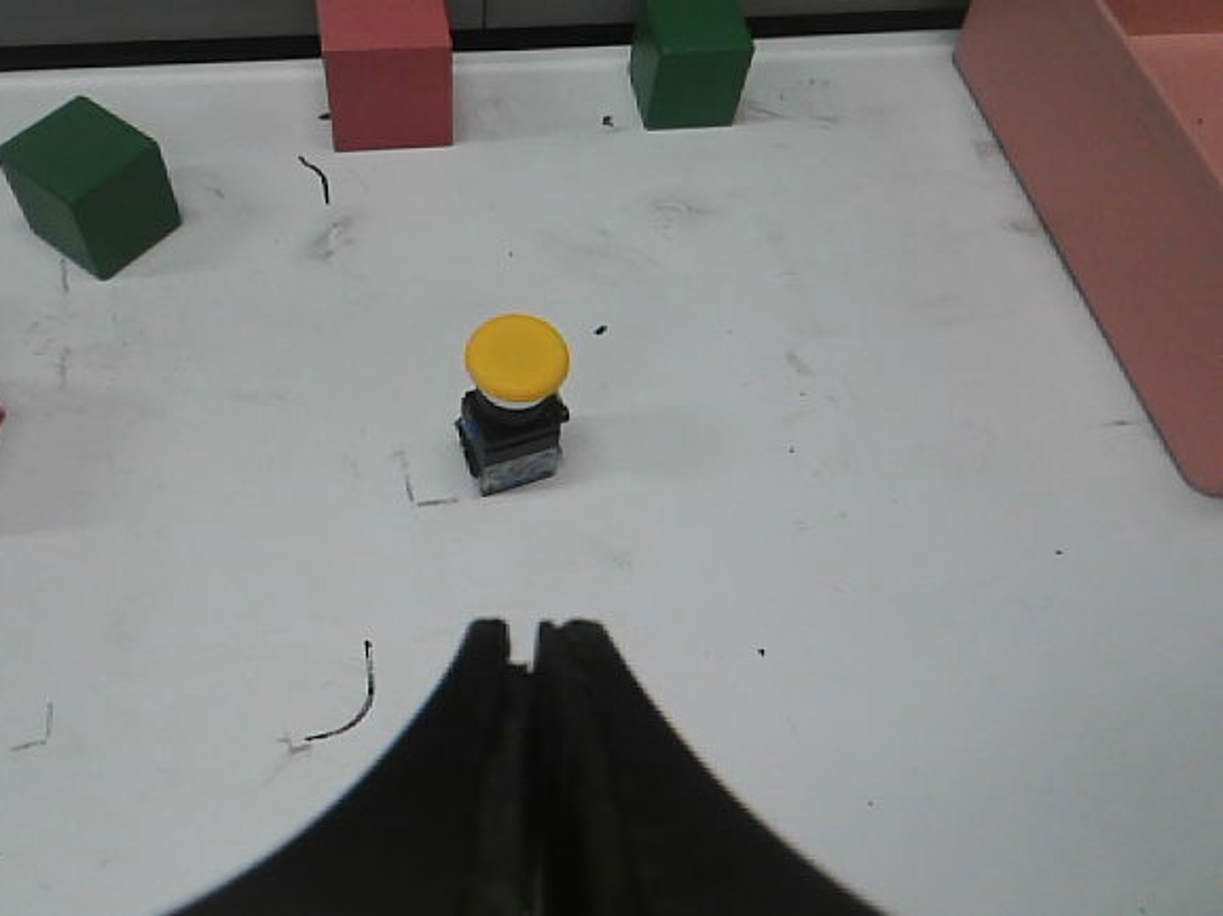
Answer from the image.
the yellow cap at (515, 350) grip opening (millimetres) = 37
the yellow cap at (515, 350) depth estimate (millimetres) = 375
